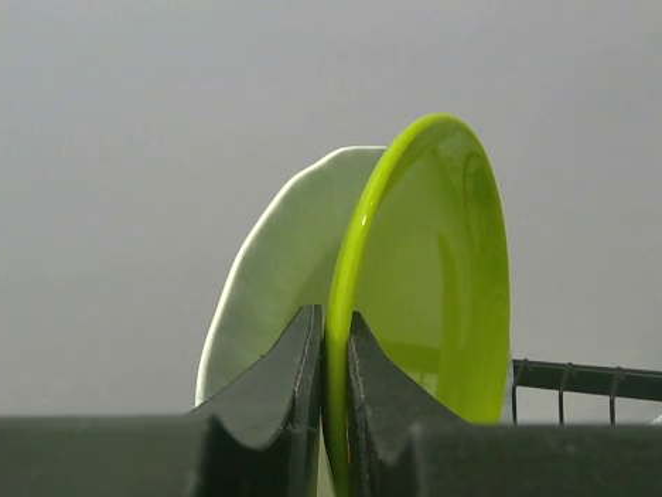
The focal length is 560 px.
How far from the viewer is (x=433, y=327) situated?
0.722 feet

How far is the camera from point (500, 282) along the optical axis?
236 millimetres

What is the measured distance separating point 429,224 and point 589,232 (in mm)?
334

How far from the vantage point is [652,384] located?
26.1cm

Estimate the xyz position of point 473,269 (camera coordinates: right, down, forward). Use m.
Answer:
(0.060, 0.009, 0.234)

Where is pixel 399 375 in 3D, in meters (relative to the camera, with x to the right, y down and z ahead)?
(0.012, 0.022, 0.096)

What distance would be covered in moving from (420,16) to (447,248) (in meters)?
0.22

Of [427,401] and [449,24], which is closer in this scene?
[427,401]

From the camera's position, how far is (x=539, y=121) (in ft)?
1.43

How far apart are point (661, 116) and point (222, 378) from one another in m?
0.50

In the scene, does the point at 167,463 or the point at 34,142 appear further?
the point at 34,142

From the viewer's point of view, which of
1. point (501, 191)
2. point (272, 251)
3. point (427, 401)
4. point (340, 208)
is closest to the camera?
point (427, 401)

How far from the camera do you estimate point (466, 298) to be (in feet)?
0.77

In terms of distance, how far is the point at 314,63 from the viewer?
354mm

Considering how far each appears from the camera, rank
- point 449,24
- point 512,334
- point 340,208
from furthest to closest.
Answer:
1. point 512,334
2. point 449,24
3. point 340,208

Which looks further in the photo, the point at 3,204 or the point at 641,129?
the point at 641,129

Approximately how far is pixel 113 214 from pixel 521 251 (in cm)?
31.5

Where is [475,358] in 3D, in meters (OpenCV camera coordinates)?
(0.062, 0.047, 0.234)

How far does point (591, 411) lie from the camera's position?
0.54 meters

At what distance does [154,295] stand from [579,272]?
0.36 metres

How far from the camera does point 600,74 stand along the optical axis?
45.3 cm

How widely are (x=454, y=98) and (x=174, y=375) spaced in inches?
10.73

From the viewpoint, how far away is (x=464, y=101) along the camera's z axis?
40.5cm
